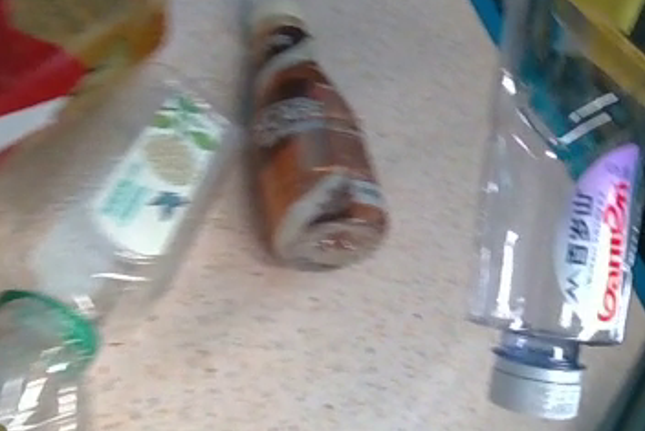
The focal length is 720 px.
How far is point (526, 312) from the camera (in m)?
0.249
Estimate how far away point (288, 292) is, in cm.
37.1
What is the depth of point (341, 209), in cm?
33.5
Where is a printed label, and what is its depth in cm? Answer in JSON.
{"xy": [592, 266], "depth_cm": 24.2}
